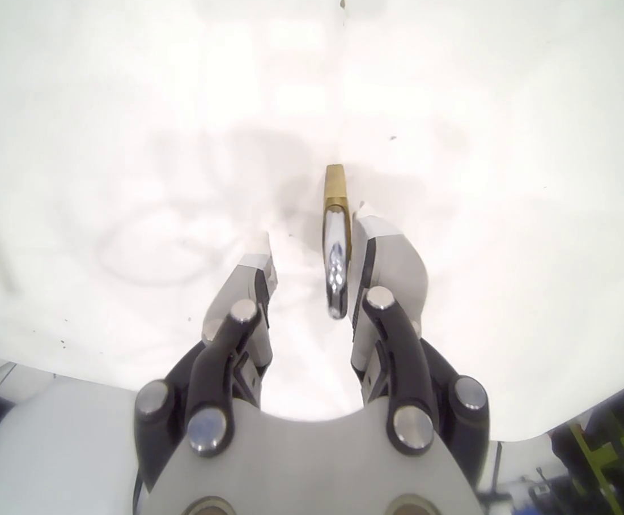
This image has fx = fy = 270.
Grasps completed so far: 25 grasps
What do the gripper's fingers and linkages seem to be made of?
They seem to be made of grey and black plastic or metal parts, with shiny metal pins at the joints.
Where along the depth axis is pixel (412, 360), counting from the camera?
7.1 centimeters
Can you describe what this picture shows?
A two-fingered robot gripper is seen from above, with its open fingers on either side of a brass-coloured padlock on a white surface.
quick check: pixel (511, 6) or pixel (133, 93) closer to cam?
pixel (511, 6)
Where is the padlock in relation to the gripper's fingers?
The padlock is between the gripper's two fingers, closer to the right one, on the white surface.
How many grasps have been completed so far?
So far, 25 grasps have been completed.
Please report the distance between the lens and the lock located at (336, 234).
9.7 centimeters
